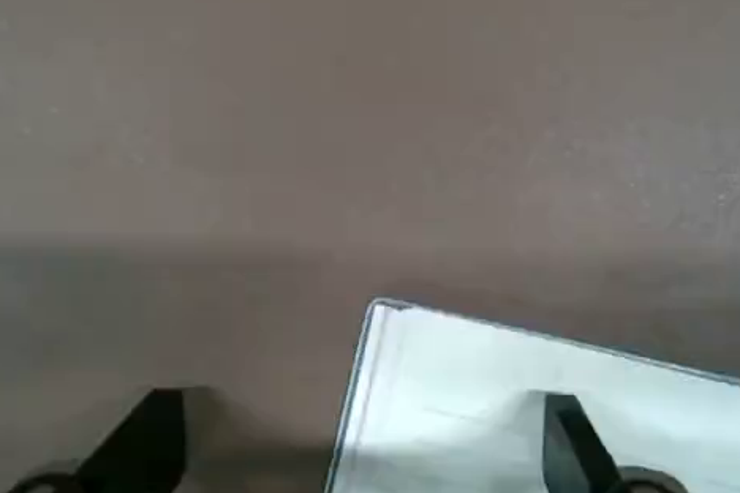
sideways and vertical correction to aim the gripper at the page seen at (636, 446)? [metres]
Right: 0.063 metres, down: 0.003 metres.
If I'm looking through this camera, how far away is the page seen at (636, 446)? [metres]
0.139 metres.
